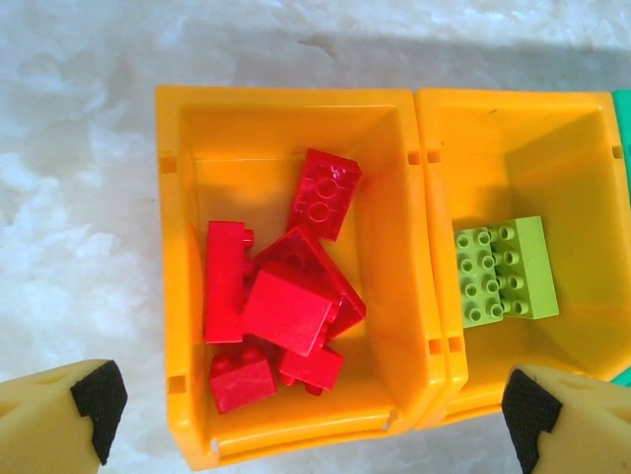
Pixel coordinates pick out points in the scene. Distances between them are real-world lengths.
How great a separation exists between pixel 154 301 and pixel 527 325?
0.25m

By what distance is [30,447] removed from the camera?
0.07 metres

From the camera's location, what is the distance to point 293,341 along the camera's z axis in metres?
0.19

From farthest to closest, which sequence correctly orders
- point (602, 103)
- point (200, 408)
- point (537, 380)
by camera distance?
point (602, 103), point (200, 408), point (537, 380)

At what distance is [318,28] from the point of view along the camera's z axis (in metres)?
0.27

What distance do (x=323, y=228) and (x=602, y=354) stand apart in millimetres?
176

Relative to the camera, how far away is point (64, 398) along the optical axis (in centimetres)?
7.4

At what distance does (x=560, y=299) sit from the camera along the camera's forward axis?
0.24 m

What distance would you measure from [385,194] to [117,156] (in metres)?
0.16

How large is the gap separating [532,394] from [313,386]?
0.14 metres

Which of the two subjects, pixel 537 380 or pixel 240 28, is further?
pixel 240 28

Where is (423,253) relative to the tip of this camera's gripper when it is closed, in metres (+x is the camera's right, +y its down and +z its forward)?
(0.052, -0.028, 0.087)

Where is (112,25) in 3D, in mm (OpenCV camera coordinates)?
(-122, -133, 238)

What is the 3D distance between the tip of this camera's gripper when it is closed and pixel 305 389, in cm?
13.6

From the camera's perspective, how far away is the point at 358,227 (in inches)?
9.79

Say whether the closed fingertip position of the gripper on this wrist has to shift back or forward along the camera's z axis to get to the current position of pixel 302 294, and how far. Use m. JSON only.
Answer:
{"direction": "forward", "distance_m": 0.094}

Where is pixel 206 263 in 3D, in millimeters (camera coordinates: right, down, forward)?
(-56, 12, 212)

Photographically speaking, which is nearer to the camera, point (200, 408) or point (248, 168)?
point (200, 408)

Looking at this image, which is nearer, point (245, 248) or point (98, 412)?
point (98, 412)

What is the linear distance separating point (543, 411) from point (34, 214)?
0.25 m

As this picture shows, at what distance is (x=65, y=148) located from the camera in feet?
0.74

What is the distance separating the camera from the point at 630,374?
0.745ft

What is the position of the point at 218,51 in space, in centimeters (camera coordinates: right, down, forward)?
(-5.9, -12.2, 25.0)

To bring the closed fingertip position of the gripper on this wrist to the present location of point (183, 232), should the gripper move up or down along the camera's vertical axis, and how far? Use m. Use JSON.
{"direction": "up", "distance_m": 0.037}

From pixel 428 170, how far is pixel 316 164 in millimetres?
70

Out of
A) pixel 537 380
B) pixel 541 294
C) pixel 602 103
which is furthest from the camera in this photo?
pixel 541 294

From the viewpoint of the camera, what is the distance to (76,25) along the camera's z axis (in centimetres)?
23.4
